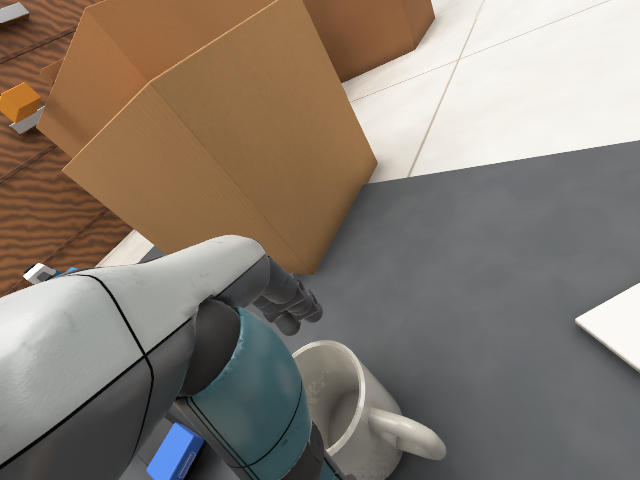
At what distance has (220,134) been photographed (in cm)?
31.0

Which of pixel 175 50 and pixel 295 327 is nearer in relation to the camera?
pixel 295 327

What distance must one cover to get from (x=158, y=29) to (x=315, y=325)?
616mm

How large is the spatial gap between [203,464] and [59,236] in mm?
1190

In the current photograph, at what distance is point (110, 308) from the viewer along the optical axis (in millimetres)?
68

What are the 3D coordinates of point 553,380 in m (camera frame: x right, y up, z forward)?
(0.167, -0.100, 0.206)

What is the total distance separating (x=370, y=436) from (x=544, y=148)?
40.4 centimetres

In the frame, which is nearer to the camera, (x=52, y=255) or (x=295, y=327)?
(x=295, y=327)

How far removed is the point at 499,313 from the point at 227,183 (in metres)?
0.304

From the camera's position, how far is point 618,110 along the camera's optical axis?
0.355m

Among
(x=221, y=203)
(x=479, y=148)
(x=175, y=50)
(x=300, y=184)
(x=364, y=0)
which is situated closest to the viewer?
(x=221, y=203)

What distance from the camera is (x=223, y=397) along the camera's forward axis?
8.5 cm

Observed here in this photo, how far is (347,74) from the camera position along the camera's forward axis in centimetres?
112.5

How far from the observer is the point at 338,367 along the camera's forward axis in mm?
238

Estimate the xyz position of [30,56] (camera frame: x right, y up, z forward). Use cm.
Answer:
(-103.7, 65.8, 103.2)

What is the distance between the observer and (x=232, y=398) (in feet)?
0.283

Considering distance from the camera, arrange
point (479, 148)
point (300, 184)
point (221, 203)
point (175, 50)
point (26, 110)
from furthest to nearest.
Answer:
1. point (26, 110)
2. point (175, 50)
3. point (479, 148)
4. point (300, 184)
5. point (221, 203)

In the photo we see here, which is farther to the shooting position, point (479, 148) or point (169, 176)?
point (479, 148)

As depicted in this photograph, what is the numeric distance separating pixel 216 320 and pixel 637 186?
0.382 m

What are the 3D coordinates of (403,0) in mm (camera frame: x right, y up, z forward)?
(260, 746, 897)

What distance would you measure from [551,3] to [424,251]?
767mm

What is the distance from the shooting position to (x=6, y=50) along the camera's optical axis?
0.988m

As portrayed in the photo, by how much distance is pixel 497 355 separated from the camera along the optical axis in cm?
23.4
